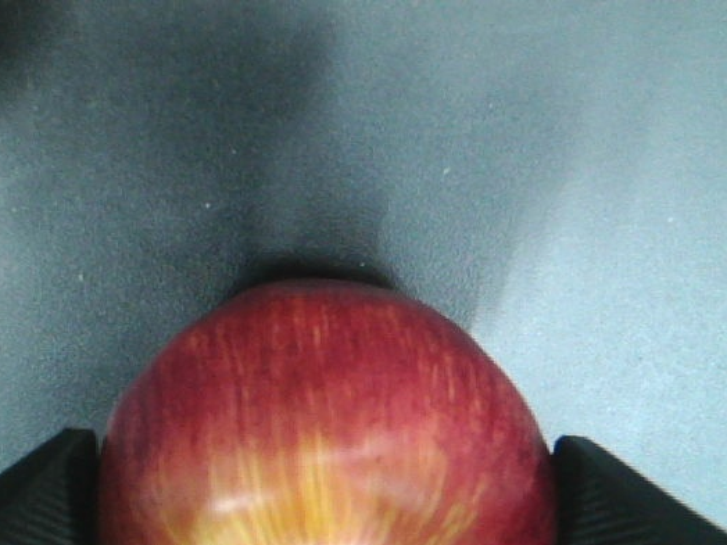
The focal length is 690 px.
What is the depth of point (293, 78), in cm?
13.6
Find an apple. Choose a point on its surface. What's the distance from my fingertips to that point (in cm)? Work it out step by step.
Where the fingertips would meet: at (335, 482), depth ≈ 12.0 cm
Apple: at (326, 486), depth ≈ 9.2 cm
Ahead = object depth − fingertip depth = 9.2 − 12.0 = -2.8 cm
Right of the fingertips ≈ -0.1 cm
Down from the fingertips ≈ -0.7 cm
Distance = √(ahead² + right² + down²) = √((-2.8)² + (-0.1)² + (-0.7)²) = 2.9 cm
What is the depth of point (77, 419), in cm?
16.3
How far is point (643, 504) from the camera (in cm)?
9.4
